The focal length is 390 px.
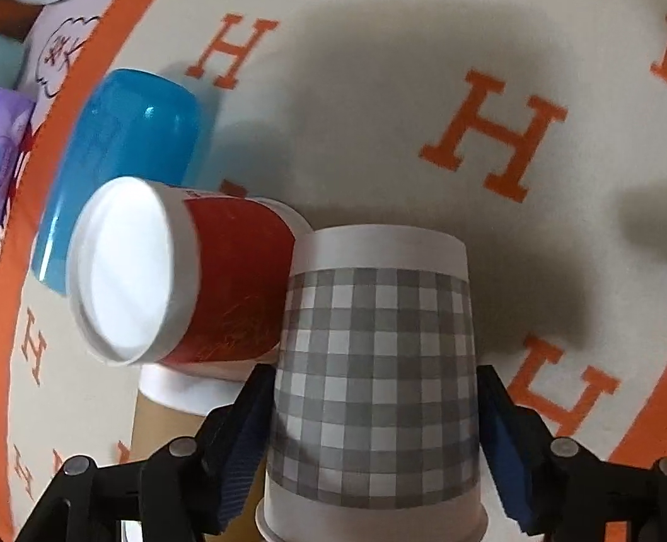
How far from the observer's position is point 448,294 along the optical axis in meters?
0.10

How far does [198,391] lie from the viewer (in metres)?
0.12

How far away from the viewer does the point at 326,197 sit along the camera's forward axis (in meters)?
0.16

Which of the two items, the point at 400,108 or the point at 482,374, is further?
the point at 400,108

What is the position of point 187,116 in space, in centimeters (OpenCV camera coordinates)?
(-7.1, -7.2, 16.5)

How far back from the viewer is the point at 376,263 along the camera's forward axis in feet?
0.30

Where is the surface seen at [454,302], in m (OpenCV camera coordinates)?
(0.031, 0.008, 0.096)

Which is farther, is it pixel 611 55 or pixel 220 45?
pixel 220 45

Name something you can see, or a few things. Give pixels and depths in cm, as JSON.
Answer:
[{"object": "red paper cup", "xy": [185, 275], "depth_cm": 9.3}, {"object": "brown cup", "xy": [165, 415], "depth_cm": 11.6}, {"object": "grey-and-white checked paper cup", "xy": [374, 407], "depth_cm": 8.3}, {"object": "blue plastic cup", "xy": [121, 155], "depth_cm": 14.6}]

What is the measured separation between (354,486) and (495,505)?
89 mm

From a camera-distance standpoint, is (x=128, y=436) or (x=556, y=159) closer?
(x=556, y=159)

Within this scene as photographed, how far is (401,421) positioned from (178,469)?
0.169 ft

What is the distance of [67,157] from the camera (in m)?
0.14

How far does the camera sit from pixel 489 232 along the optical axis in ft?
0.44

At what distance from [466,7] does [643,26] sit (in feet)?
0.29

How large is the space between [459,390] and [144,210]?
0.306 feet

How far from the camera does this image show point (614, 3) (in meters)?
0.11

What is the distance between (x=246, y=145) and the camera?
0.576 feet
